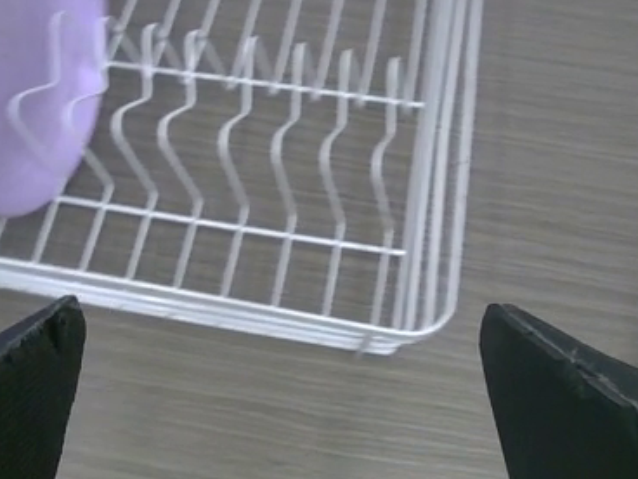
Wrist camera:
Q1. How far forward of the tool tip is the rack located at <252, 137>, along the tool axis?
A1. Roughly 0.271 m ahead of the tips.

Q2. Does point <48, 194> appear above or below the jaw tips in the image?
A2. Point <48, 194> appears above the jaw tips in the image.

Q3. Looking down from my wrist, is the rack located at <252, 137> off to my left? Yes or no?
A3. yes

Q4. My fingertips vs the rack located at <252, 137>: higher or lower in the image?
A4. In the image, the fingertips appear lower than the rack located at <252, 137>.

